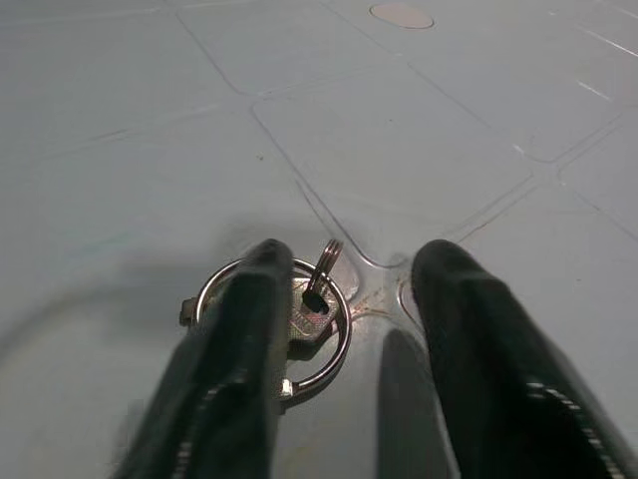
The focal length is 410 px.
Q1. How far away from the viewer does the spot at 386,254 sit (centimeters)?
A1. 13.3

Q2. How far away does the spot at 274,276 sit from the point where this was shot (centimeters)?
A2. 8.5

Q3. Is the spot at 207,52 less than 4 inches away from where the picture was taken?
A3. No.

